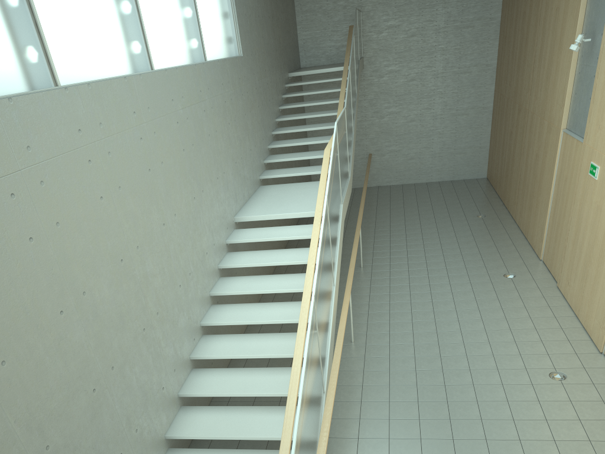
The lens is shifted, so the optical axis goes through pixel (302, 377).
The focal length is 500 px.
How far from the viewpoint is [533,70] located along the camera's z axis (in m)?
8.84

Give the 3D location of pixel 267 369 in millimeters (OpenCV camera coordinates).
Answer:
(-375, -89, 5451)

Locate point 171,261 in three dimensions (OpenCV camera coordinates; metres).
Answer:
(-1.34, -1.18, 5.12)

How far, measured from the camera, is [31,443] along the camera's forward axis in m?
3.13

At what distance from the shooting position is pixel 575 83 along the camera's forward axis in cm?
703

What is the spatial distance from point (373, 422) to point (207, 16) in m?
5.45

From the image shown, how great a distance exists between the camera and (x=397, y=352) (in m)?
6.64

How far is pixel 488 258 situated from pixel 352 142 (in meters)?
3.14

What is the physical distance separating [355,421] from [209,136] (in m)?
3.95

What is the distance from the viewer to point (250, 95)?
8.08 metres

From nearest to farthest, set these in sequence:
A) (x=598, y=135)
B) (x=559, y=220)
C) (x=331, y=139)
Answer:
(x=598, y=135), (x=331, y=139), (x=559, y=220)

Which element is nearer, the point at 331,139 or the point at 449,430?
the point at 449,430

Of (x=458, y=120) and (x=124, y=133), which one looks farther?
(x=458, y=120)

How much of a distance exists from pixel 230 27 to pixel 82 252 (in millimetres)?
5432

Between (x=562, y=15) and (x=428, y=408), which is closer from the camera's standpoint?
(x=428, y=408)

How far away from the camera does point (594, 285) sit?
628 cm

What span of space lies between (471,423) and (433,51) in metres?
10.7

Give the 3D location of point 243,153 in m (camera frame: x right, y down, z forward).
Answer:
(-0.90, -3.41, 7.66)

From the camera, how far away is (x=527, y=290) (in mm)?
7712

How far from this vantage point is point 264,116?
897cm

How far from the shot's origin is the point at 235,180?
724 cm

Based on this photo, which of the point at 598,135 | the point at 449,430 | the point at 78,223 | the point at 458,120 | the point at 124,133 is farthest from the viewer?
the point at 458,120

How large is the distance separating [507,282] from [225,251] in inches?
177
